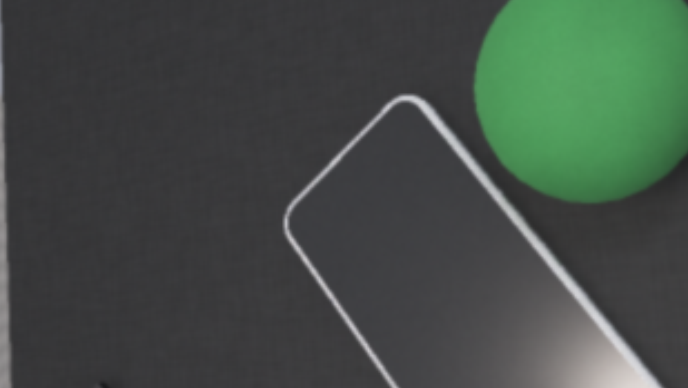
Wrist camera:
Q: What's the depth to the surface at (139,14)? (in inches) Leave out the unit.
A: 14
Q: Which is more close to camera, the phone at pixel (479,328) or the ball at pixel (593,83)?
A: ball
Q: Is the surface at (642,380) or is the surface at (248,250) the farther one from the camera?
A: surface at (248,250)
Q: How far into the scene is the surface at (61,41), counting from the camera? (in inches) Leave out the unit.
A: 15
